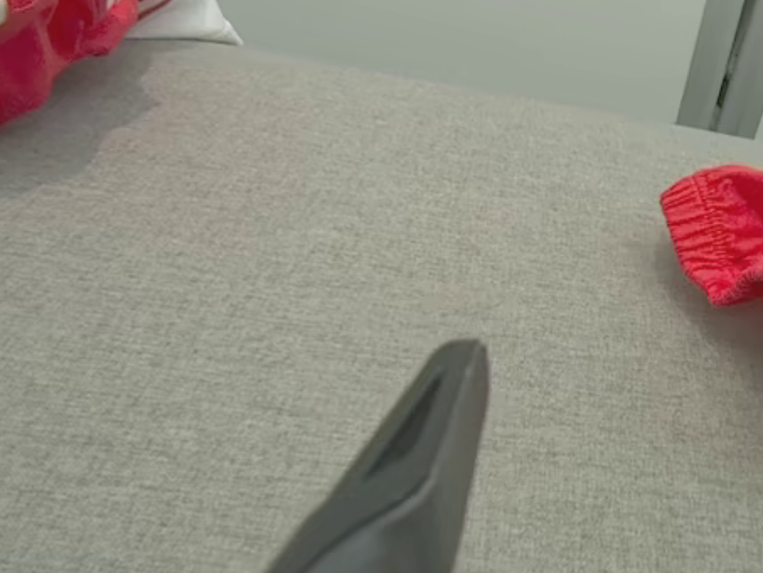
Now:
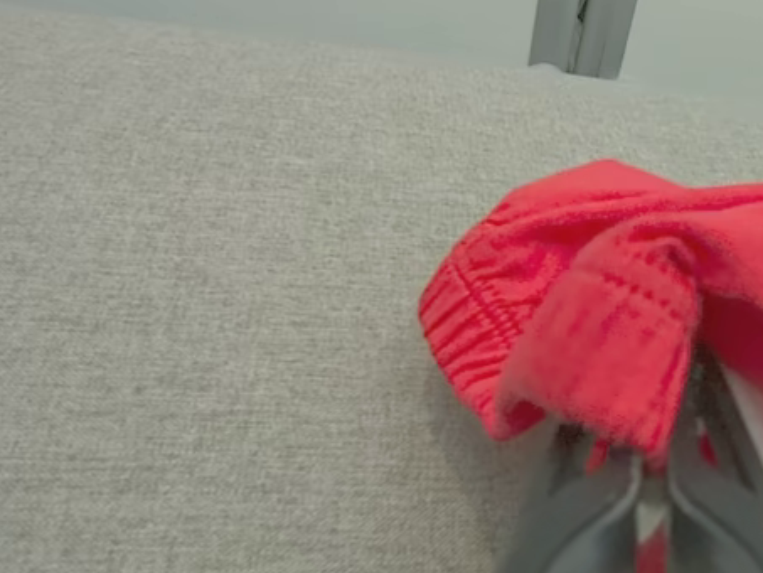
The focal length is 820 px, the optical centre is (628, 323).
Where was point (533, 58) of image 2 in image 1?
[681, 124]
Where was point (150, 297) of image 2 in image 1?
[443, 259]
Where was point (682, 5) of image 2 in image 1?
out of view
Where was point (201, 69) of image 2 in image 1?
[451, 112]
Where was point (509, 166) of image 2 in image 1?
hidden
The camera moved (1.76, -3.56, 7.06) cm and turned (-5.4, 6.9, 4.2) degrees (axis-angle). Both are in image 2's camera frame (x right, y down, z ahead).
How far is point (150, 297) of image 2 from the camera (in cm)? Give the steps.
In image 1: (443, 259)
Lens distortion: small
With the camera's turn undone = (443, 259) rotated by (5.4, -6.9, -4.2) degrees = (326, 195)
Parallax in x = 326 - 150 = 176 px
Pixels from centre = 326 - 628 = -302 px
Depth = (focal length · move right - pixels from centre · move ahead) / parallax = (820 · 1.76 - (-302) · 7.06) / 176 = (1443.2 - (-2132.12)) / 176 = 3575.32 / 176 = 20.3 cm
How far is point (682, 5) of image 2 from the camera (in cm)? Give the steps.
In image 1: out of view, so can't triangulate
Depth by eye ≈ 65.6 cm
